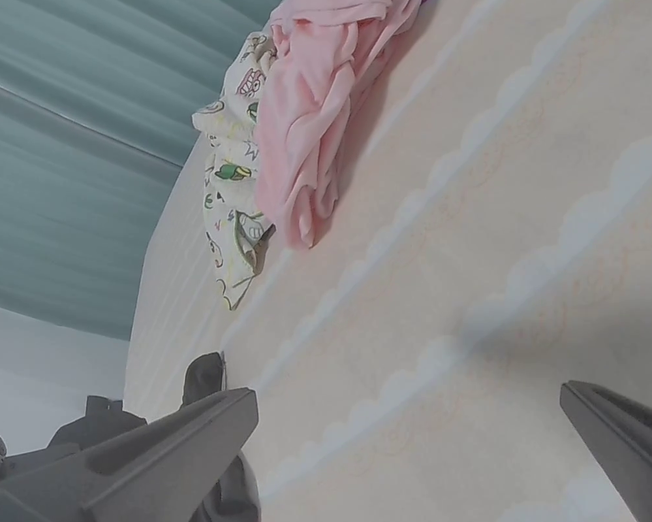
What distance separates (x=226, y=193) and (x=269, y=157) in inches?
3.42

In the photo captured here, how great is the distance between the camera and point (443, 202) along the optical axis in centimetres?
16.3

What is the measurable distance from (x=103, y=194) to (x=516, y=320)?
2.059 m

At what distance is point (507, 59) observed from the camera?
0.478ft

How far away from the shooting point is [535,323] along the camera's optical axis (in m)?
0.109

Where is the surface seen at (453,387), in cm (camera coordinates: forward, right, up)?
(13.3, 5.2, -5.5)

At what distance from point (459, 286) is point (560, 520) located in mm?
101

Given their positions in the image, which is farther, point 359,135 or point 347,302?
point 359,135

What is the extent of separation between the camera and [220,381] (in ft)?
1.127

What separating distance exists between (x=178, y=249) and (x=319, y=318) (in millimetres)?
635

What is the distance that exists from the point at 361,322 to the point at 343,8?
21.0 cm

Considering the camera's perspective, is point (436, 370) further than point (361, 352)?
No

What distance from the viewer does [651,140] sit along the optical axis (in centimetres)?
8.1

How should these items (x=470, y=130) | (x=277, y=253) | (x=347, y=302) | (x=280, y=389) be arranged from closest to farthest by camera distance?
(x=470, y=130)
(x=347, y=302)
(x=280, y=389)
(x=277, y=253)

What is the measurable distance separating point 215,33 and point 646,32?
5.286 ft

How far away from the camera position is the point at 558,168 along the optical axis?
0.370ft

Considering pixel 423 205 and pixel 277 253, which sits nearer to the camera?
pixel 423 205

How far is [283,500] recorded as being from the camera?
211 millimetres

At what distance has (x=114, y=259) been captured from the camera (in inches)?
78.44

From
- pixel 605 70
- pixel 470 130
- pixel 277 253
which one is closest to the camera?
pixel 605 70

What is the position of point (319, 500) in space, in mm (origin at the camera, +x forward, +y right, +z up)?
(183, -9, -141)

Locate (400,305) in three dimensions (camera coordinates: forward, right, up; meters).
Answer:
(0.170, 0.037, -0.023)

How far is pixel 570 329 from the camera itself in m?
0.097
